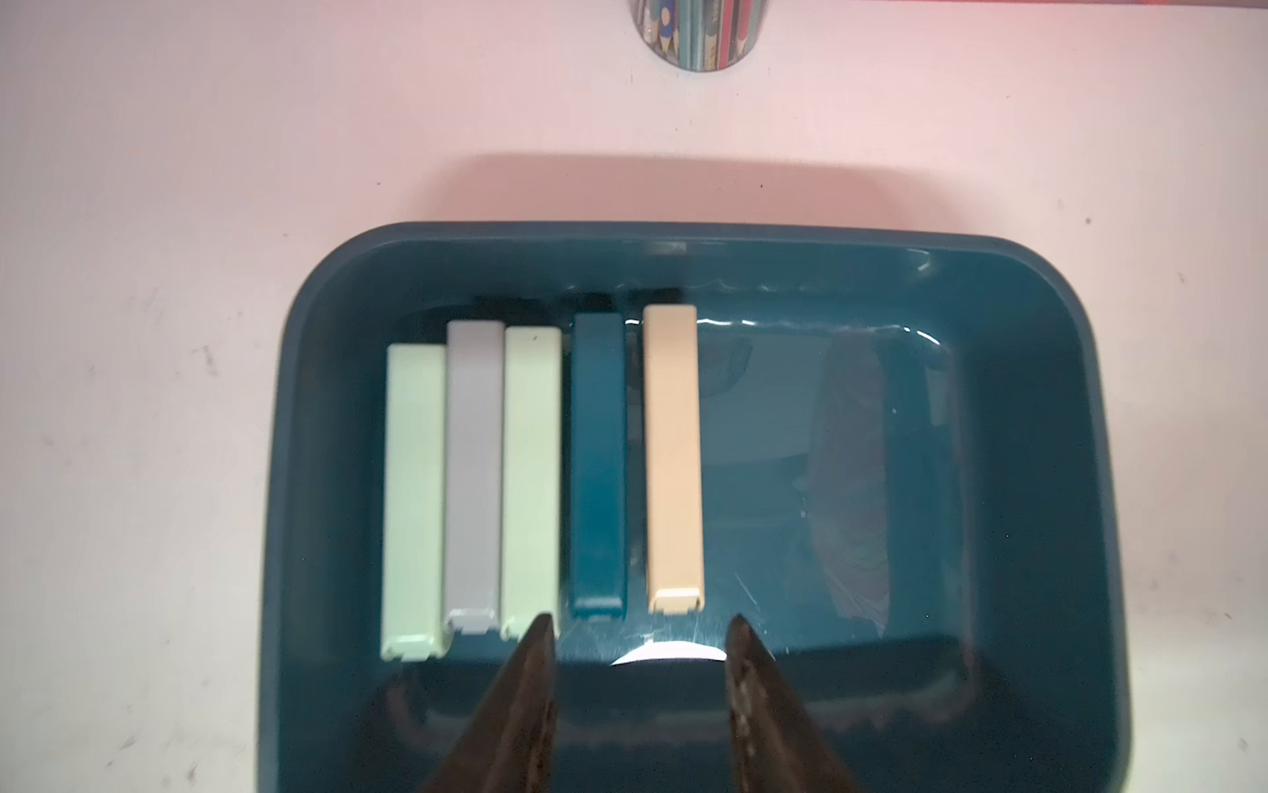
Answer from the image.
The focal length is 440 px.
the blue block observed depth - 22 centimetres
required jaw opening for the blue block - 3 centimetres
camera-to-storage box distance - 19 centimetres
